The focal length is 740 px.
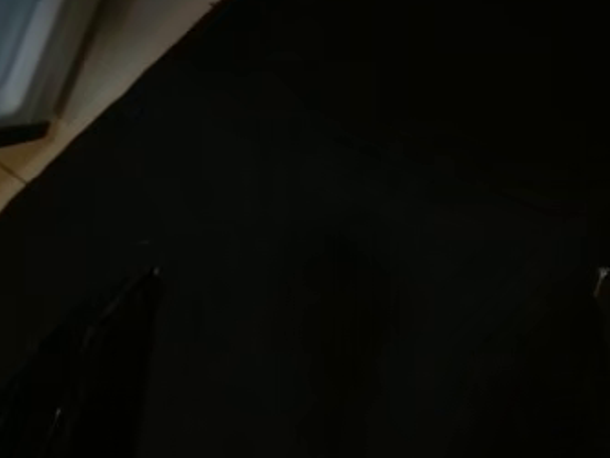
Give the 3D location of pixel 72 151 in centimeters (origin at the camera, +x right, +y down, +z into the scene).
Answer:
(-21.7, -7.3, 69.0)

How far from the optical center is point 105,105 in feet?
2.27

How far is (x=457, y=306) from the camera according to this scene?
617 millimetres

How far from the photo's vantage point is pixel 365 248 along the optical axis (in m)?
0.63

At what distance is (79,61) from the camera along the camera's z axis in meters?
0.69

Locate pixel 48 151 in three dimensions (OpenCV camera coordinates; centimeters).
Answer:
(-24.8, -7.6, 71.4)

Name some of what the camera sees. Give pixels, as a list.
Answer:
- dark mat [435, 134]

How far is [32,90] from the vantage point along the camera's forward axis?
0.65m

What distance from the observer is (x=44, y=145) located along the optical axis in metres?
0.71

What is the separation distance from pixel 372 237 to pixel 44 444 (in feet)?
1.82

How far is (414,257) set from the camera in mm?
620

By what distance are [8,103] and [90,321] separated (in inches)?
23.21

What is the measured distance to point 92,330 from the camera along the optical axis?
3.59 inches
